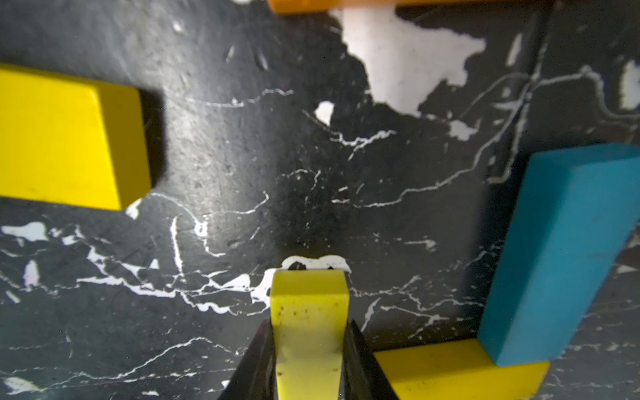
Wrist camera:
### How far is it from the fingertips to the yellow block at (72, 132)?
9.7 cm.

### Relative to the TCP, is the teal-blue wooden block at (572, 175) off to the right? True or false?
True.

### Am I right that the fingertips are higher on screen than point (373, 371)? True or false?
True.

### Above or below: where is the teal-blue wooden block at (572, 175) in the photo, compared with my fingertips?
Above.

